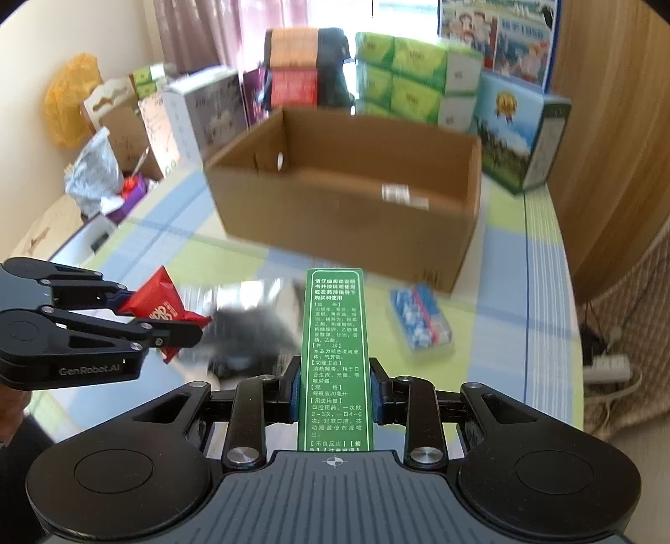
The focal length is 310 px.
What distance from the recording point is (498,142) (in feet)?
1.519

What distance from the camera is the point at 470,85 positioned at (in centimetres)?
39.7

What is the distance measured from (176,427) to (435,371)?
297 mm

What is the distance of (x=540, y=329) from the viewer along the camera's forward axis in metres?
0.333

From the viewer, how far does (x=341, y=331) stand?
0.403 ft

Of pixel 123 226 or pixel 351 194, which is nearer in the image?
pixel 351 194

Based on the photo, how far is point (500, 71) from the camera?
0.389 meters

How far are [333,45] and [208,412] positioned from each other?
0.615m

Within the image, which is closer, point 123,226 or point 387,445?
point 387,445

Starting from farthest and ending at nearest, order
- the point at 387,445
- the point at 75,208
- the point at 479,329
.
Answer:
1. the point at 75,208
2. the point at 479,329
3. the point at 387,445

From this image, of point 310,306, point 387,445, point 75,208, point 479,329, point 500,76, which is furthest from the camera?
point 75,208

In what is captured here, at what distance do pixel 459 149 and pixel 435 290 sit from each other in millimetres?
224

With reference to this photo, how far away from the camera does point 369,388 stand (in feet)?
0.359

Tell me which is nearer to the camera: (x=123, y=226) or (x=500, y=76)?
(x=500, y=76)

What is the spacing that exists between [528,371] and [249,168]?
46.9cm

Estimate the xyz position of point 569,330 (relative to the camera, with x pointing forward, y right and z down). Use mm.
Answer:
(326, 316, 52)

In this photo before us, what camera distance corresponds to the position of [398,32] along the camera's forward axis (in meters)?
0.406

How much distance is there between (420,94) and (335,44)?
0.631ft

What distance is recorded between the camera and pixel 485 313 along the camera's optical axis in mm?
352

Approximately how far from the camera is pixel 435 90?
0.400 m

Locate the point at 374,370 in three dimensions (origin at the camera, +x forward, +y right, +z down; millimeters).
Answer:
(112, 16, 29)

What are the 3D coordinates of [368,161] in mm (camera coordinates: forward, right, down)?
(490, 62, -216)

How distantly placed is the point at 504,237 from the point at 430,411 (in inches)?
17.50
